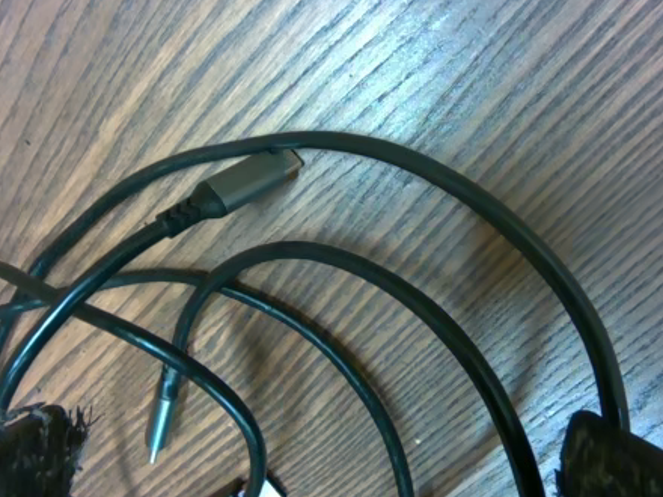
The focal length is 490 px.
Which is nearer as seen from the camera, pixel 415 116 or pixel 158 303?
pixel 415 116

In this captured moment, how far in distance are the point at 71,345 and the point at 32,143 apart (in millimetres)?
73

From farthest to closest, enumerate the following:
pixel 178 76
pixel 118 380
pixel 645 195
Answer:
pixel 118 380 → pixel 178 76 → pixel 645 195

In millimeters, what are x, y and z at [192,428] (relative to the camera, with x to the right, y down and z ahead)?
(-50, 64, 172)

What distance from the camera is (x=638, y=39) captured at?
0.388 feet

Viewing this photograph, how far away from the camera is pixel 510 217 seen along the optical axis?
5.04 inches

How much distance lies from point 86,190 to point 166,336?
0.06 meters

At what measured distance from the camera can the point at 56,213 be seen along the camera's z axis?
16.9 cm

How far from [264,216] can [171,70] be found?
5.3 centimetres

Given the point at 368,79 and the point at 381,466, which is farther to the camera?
the point at 381,466

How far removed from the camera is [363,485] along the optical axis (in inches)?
6.28

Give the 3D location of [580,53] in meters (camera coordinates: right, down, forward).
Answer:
(0.062, -0.048, 0.122)

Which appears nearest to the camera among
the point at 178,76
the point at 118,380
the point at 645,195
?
the point at 645,195

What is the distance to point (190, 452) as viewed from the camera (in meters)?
0.17

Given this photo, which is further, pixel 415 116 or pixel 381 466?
pixel 381 466

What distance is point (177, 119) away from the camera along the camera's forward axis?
0.496ft

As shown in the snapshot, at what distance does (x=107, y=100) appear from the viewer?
15.6 cm

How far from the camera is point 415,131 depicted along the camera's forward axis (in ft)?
0.44

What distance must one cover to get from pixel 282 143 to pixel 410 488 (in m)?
0.11

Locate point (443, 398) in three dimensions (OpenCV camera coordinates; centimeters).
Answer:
(3.4, 4.5, 14.7)

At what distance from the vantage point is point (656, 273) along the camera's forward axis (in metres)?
0.13

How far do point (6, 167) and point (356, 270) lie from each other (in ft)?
0.42

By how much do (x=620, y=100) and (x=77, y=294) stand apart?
14.5 cm
